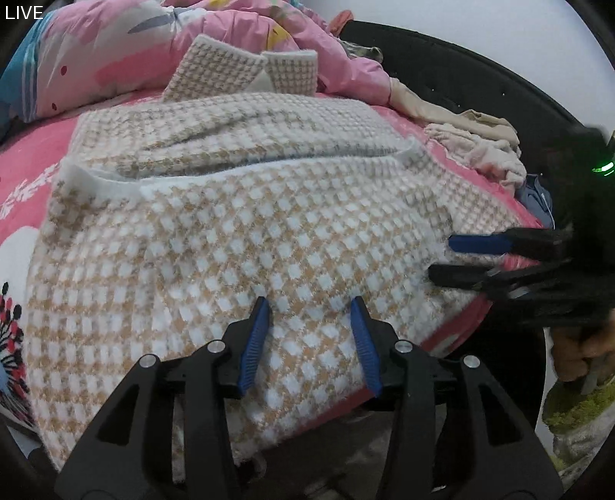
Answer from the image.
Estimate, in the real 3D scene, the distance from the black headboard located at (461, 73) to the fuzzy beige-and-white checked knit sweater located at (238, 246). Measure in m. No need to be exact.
Roughly 1.07 metres.

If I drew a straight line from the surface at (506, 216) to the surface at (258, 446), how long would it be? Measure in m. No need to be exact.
Roughly 0.32 metres.

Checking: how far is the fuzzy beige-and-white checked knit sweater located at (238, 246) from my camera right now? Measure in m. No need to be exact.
Roughly 0.12 metres.

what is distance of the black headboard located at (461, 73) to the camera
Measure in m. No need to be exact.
Roughly 0.61 metres.

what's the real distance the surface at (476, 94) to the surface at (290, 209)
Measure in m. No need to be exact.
Roughly 0.96 metres.

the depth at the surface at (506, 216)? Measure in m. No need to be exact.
Roughly 0.22 metres.

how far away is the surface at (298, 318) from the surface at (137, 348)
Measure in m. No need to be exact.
Roughly 0.08 metres.

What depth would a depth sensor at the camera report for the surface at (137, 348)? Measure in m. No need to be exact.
Roughly 0.08 metres.

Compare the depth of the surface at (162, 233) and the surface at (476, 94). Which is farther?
The surface at (476, 94).

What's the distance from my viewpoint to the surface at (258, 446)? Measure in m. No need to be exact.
Roughly 0.07 metres.

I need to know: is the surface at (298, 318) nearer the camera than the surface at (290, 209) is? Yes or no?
Yes.

